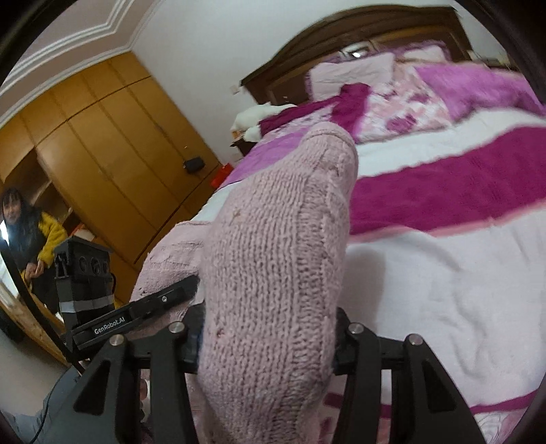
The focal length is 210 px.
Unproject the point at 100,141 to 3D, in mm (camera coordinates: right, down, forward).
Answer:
(-1498, -847, 1347)

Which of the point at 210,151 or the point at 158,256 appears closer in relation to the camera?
the point at 158,256

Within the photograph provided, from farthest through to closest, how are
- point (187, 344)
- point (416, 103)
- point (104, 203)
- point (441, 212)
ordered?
point (104, 203) > point (416, 103) > point (441, 212) > point (187, 344)

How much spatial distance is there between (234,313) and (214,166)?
2.50m

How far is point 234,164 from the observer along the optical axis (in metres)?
2.39

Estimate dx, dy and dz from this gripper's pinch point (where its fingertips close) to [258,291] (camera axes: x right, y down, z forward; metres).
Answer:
(-0.003, -0.018, -0.065)

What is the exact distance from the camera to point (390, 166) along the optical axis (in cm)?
33.5

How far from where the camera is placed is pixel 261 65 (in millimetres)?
1369

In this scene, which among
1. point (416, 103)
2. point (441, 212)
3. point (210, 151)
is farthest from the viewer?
point (210, 151)

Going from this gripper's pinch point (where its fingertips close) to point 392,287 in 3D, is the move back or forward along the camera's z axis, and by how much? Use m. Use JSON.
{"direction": "forward", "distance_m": 0.055}

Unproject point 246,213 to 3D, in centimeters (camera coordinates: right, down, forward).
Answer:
(-0.6, -0.8, 7.7)

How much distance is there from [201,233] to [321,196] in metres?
0.15

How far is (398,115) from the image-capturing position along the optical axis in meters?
0.40

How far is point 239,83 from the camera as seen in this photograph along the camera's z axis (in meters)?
1.58

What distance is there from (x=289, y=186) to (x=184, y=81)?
8.046 feet

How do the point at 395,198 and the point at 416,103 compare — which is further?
the point at 416,103

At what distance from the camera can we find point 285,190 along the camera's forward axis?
82 millimetres

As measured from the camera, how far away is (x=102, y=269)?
7.67 inches

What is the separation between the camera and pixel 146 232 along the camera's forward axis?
1.70 m

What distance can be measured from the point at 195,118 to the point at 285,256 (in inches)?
99.35

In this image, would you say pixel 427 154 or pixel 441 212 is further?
pixel 427 154

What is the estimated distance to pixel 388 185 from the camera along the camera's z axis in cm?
30.6

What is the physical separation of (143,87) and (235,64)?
3.711ft

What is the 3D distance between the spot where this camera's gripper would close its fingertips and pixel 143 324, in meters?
0.11

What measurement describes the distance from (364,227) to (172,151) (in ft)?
7.16

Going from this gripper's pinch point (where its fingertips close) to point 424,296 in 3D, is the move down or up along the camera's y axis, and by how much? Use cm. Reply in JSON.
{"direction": "down", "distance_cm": 2.5}

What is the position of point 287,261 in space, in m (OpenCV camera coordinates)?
(0.008, 0.009, 0.067)
